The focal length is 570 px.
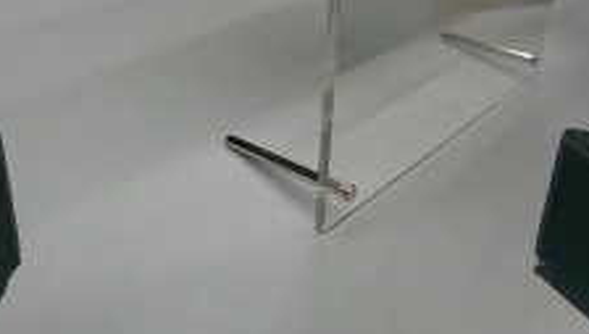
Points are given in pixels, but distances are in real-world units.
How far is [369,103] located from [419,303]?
0.470 feet

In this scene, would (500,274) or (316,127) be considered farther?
(316,127)

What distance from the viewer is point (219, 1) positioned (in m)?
0.410

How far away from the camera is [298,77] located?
0.343m

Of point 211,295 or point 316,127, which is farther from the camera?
point 316,127

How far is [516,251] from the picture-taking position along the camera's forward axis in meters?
0.256

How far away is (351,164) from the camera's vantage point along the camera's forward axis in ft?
0.929

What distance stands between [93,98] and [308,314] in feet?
0.527

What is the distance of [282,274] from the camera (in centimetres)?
21.8

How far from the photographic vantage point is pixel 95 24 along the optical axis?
0.348m

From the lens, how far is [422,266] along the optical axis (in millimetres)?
237

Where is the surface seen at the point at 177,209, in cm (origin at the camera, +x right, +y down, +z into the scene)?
(-4.9, 1.8, 23.4)

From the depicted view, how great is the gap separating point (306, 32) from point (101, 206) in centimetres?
21.8

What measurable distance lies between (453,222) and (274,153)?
0.283 ft

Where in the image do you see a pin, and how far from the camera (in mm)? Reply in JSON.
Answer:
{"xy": [280, 159], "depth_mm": 264}

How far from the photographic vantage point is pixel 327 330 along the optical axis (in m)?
0.201

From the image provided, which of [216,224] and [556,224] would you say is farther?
[216,224]

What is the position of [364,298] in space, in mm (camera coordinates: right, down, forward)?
(26, 49, 217)
